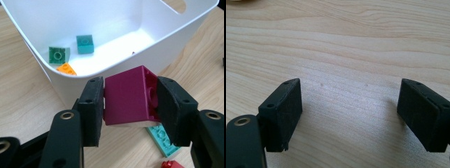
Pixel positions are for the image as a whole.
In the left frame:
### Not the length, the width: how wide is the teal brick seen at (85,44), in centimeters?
3.1 centimetres

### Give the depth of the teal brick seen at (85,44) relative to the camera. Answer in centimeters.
30.7 centimetres

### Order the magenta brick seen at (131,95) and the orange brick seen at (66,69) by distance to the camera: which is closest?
The magenta brick

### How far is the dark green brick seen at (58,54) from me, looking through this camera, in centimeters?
29.0 centimetres

